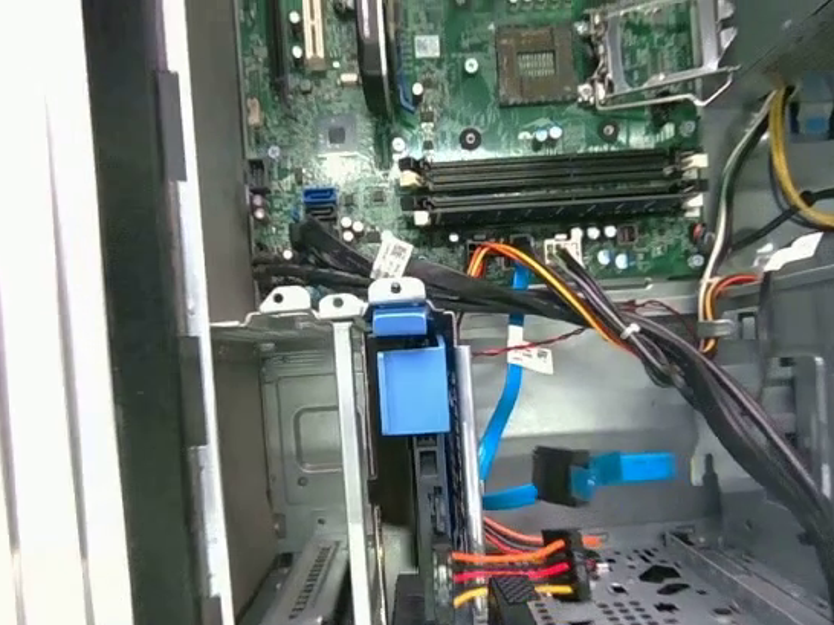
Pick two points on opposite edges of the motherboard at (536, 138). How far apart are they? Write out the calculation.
Real span ~ 24.4 cm
Endpoints: (245, 138), (698, 138)
Apparent span = 698 - 245 = 453 px
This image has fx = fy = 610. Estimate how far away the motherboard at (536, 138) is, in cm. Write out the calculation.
Depth = focal length * real span / apparent span = 610 * 24.4 / 453 = 32.9 cm
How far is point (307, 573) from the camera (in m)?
0.283
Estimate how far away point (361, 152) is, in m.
0.322
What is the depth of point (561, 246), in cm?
30.3
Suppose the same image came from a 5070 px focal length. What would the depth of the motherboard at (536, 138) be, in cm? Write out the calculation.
Depth = focal length * real span / apparent span = 5070 * 24.4 / 453 = 273.1 cm
